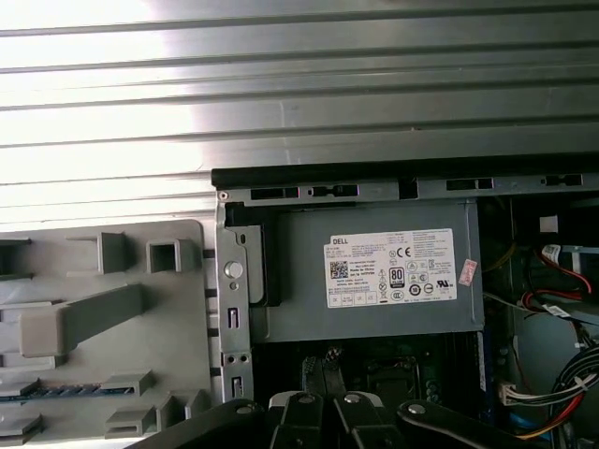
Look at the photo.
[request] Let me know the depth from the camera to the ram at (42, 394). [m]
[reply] 0.354 m
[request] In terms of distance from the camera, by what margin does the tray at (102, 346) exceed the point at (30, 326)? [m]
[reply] 0.137 m
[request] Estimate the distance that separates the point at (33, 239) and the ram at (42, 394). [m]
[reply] 0.151 m
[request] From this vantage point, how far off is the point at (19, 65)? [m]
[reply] 0.380 m
